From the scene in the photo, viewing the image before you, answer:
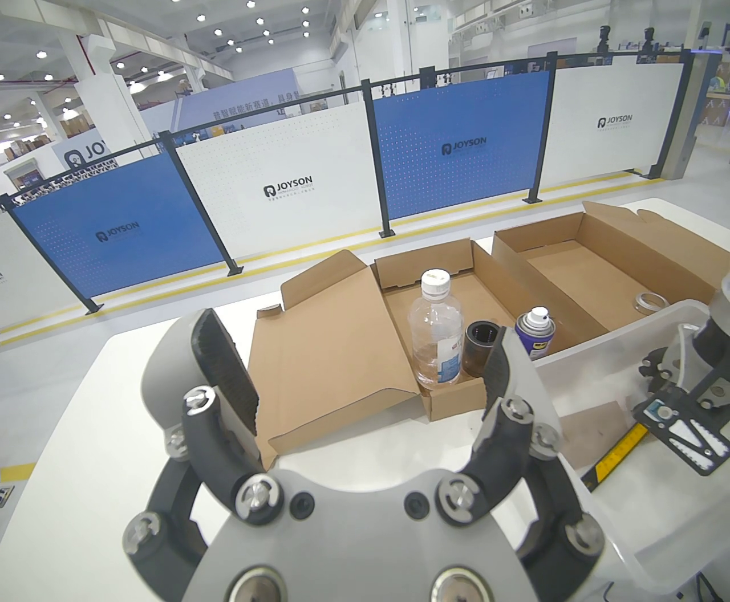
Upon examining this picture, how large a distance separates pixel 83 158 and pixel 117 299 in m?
1.46

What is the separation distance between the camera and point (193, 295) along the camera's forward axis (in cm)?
230.0

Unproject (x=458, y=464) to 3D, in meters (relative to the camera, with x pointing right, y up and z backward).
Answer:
(0.117, -0.180, -0.318)

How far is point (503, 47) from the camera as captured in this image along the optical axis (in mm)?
2570

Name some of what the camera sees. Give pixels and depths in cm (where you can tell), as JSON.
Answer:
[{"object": "spray can", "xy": [535, 333], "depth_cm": 32.2}, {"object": "clear bottle", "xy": [435, 336]}, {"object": "brown sheet", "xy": [593, 427], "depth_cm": 31.7}, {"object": "black cylinder", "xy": [479, 349], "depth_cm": 35.8}]

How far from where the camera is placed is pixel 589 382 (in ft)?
1.17

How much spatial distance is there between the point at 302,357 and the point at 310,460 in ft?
0.53

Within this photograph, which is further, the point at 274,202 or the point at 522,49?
the point at 522,49

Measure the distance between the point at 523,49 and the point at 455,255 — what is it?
143.46 inches

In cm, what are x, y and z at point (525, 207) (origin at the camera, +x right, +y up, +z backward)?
(151.3, 96.3, -243.3)

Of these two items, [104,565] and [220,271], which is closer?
[104,565]

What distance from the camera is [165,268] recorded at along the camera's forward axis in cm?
244.3

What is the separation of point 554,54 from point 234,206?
107.70 inches

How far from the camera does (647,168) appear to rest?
2497mm

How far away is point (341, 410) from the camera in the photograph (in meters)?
0.31

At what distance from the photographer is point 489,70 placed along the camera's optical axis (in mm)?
2076

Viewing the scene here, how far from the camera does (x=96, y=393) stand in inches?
20.05

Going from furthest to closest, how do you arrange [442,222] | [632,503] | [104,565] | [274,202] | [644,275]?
[442,222]
[274,202]
[644,275]
[104,565]
[632,503]
